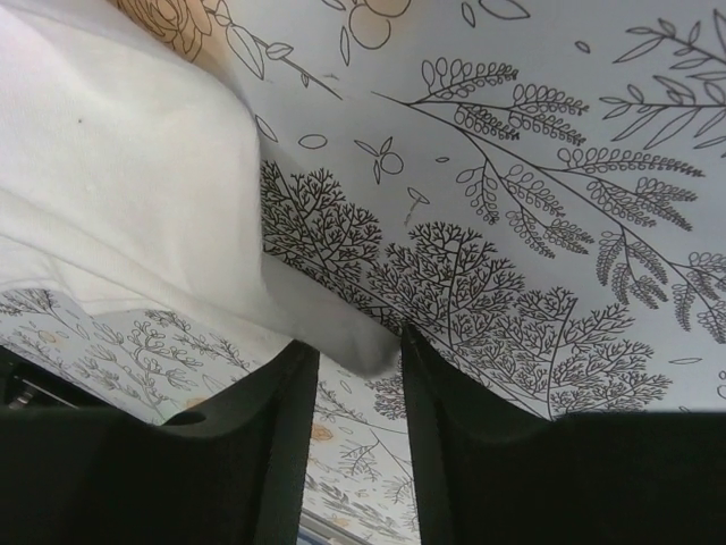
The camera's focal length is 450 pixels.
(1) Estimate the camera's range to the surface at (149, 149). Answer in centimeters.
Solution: I'd say 11.1 centimeters.
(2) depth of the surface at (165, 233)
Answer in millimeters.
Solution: The surface at (165, 233) sits about 122 millimeters away.
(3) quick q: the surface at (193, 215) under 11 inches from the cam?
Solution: Yes.
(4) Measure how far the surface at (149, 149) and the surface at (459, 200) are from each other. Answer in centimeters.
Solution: The distance is about 7.9 centimeters.
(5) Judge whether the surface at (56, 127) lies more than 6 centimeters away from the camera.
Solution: Yes.
